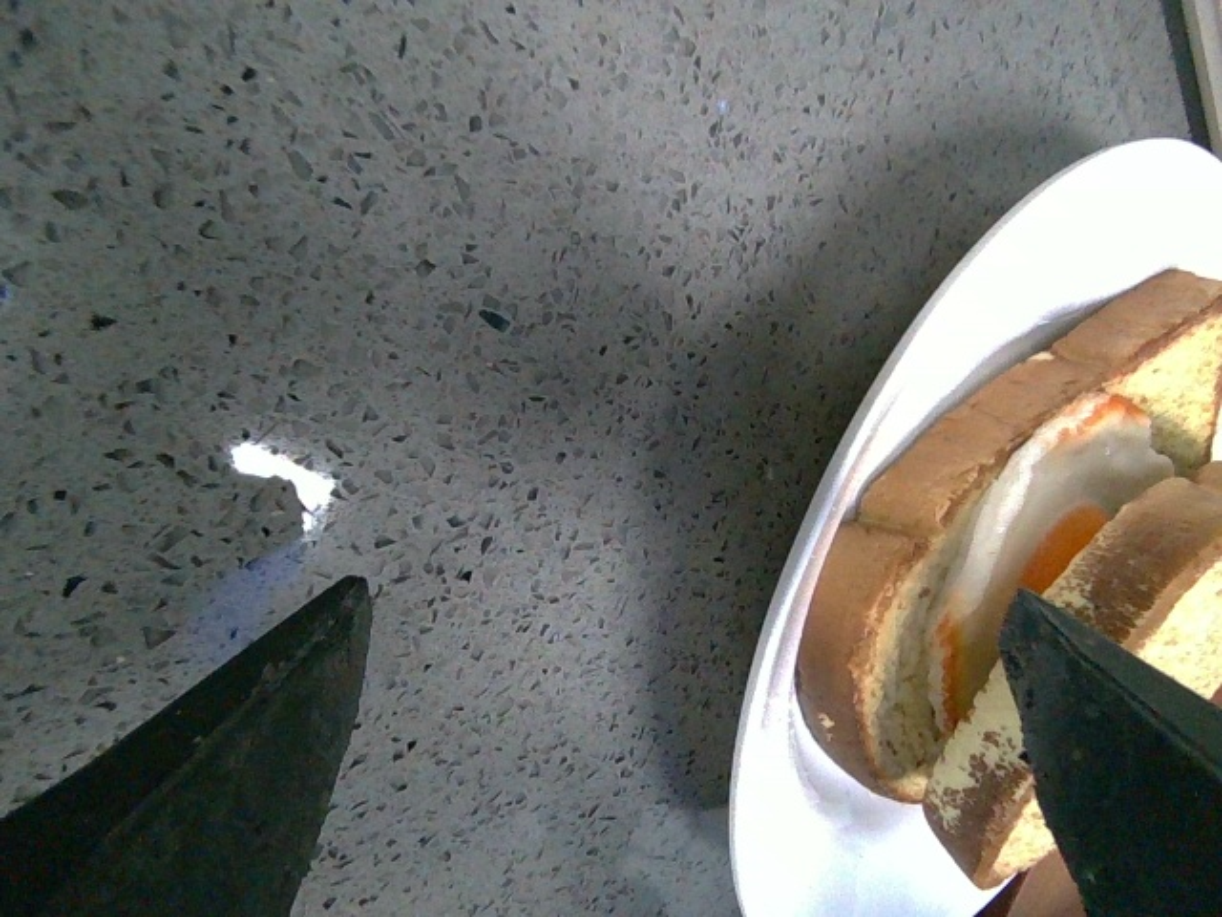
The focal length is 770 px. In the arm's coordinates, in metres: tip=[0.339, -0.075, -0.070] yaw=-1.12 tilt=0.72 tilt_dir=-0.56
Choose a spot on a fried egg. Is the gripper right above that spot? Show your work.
Fried egg: at (1041, 526)
Spot straight below the gripper: (526, 560)
Error right in the picture: about 0.116 m
Error up in the picture: about -0.002 m
Picture right, in the arm's axes = (cos(yaw), sin(yaw)) = (cos(-1.12), sin(-1.12)) = (0.436, -0.900)
Picture up, in the arm's axes = (-sin(yaw), cos(yaw)) = (0.900, 0.436)
Move = error right * picture right + error up * picture up = 0.116 * (0.436, -0.900) + (-0.002) * (0.900, 0.436) = (0.049, -0.105) m
New position = tip + move = (0.339, -0.075) + (0.049, -0.105) = (0.388, -0.180) m
Distance to move = sqrt(0.049^2 + (-0.105)^2) = 0.116 m
Lined up (within 0.02 m)? 0.116 >= 0.02, so no
